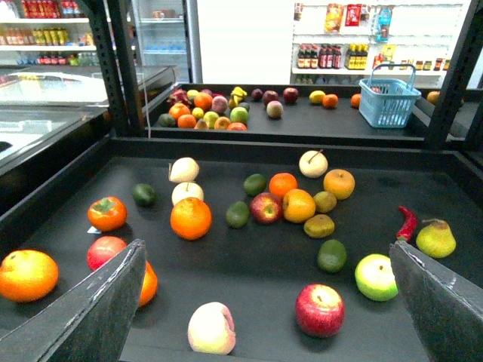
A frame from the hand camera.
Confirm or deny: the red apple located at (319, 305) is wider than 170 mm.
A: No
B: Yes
A
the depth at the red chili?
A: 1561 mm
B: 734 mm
B
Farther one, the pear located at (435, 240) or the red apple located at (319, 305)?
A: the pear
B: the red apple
A
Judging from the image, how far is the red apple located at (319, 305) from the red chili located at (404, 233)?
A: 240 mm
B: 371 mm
B
